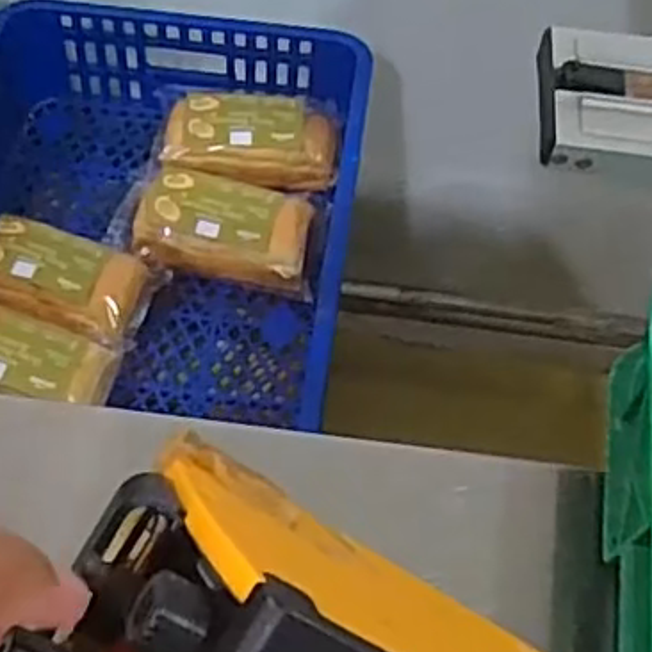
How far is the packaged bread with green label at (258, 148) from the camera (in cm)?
114.1
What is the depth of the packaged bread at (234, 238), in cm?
106.7
